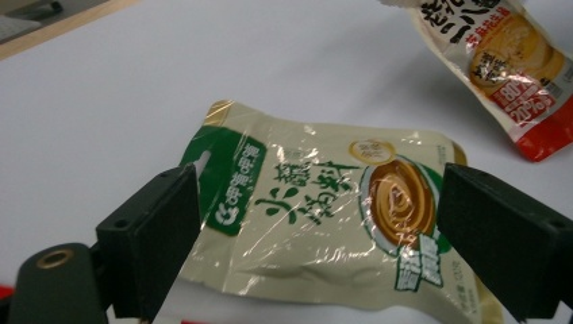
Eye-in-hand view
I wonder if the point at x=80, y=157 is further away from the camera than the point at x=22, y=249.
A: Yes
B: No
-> A: Yes
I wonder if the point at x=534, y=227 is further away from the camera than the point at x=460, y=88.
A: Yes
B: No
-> B: No
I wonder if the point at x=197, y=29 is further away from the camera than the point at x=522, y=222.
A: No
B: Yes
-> B: Yes
